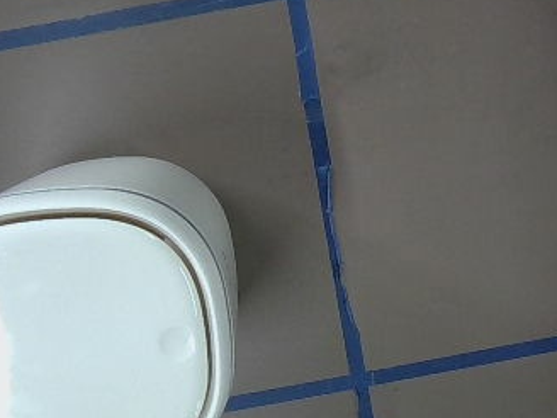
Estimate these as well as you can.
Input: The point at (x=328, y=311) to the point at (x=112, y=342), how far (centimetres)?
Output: About 17.4 cm.
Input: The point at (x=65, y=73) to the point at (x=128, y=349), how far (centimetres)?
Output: About 18.0 cm.
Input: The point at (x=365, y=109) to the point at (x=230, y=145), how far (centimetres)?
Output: About 8.0 cm.
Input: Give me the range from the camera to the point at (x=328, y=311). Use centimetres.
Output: About 47.5 cm.
